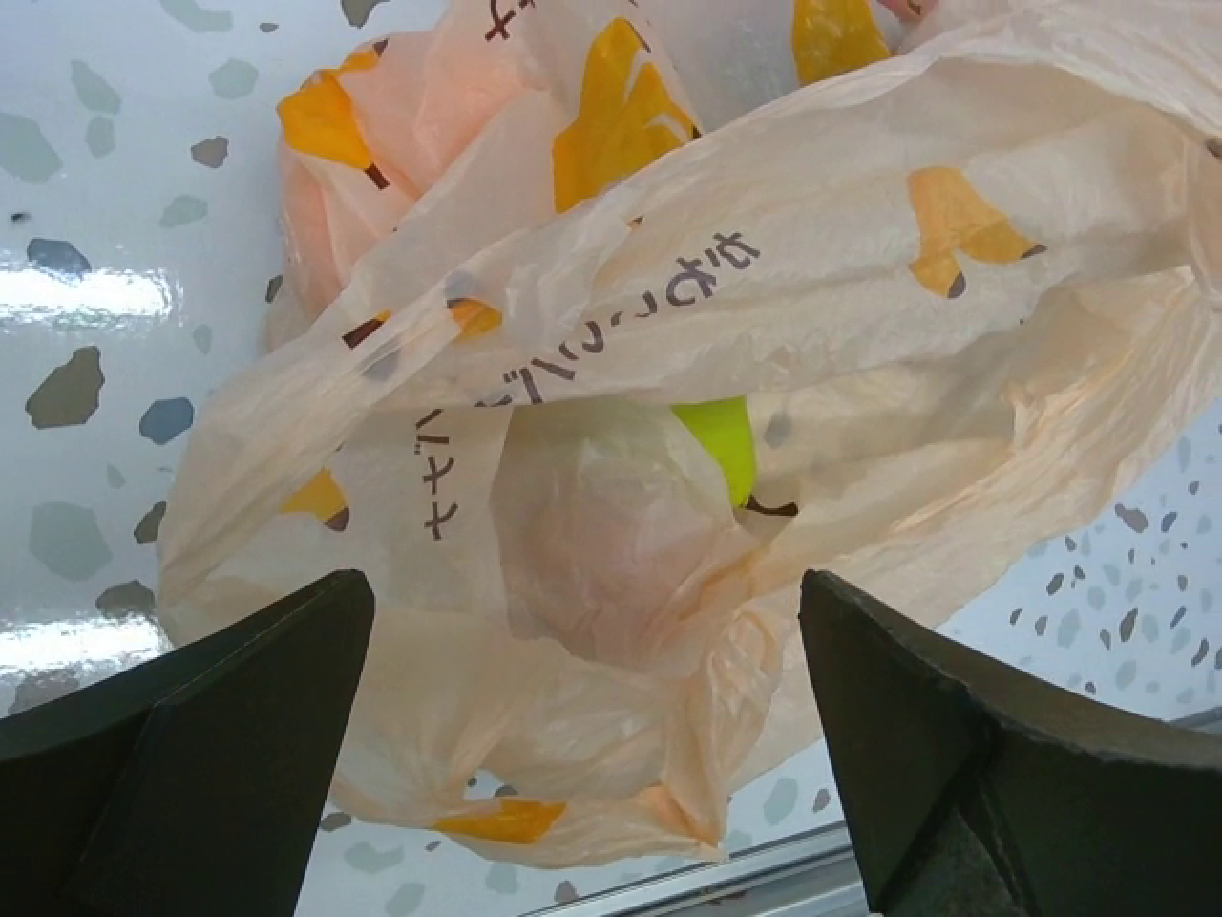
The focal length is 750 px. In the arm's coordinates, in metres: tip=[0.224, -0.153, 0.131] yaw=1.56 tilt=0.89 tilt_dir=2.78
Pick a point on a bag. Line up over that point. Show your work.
Bag: at (944, 262)
Spot straight below the gripper: (494, 543)
Error right in the image ~ 0.086 m
Error up in the image ~ 0.071 m
Image right, in the arm's axes = (cos(yaw), sin(yaw)) = (cos(1.56), sin(1.56)) = (0.011, 1.000)
Image up, in the arm's axes = (-sin(yaw), cos(yaw)) = (-1.000, 0.011)
Move = error right * image right + error up * image up = 0.086 * (0.011, 1.000) + 0.071 * (-1.000, 0.011) = (-0.070, 0.087) m
New position = tip + move = (0.224, -0.153) + (-0.070, 0.087) = (0.154, -0.066) m
Distance to move = sqrt((-0.070)**2 + 0.087**2) = 0.112 m
Lined up before moving (within 0.02 m)? 0.112 >= 0.02, so no
